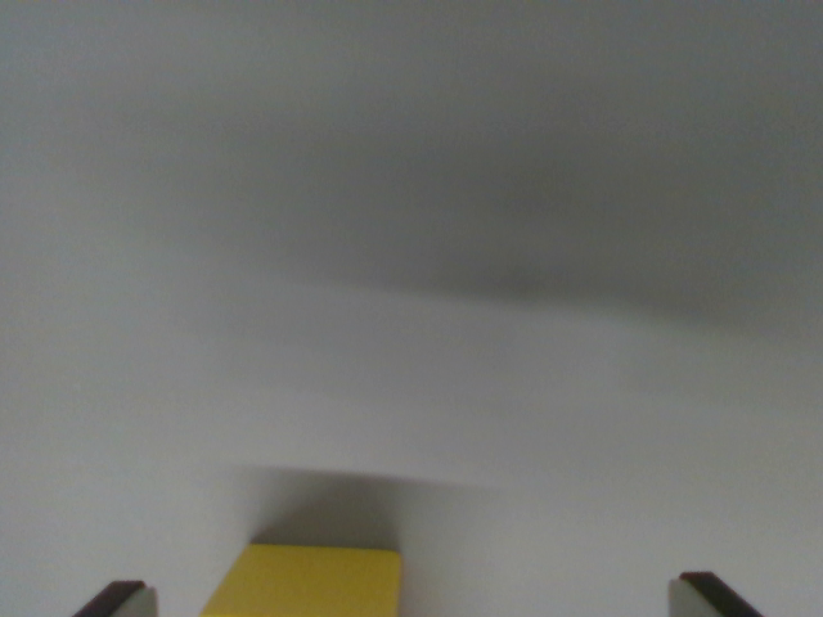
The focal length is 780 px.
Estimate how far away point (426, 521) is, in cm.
21.7
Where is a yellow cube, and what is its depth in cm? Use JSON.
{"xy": [273, 581], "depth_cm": 19.5}
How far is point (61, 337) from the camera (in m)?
0.216
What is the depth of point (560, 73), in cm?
20.4
